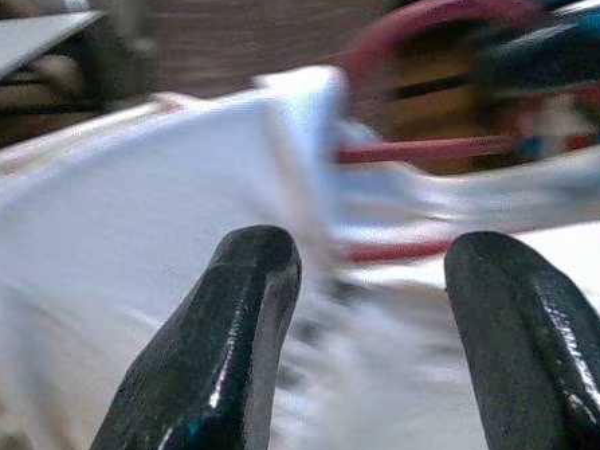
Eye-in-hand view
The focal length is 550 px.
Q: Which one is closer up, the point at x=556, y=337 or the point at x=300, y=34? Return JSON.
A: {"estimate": "point at x=556, y=337"}
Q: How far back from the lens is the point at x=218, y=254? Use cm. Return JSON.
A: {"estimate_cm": 8.7}
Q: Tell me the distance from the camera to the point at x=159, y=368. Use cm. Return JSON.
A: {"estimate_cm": 6.5}
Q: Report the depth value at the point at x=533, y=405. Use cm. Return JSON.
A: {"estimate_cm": 6.5}
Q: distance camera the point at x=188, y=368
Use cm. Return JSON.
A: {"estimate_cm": 6.3}
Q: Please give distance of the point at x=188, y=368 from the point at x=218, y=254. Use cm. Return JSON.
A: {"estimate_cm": 2.6}
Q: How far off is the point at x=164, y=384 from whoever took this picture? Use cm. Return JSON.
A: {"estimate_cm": 6.3}
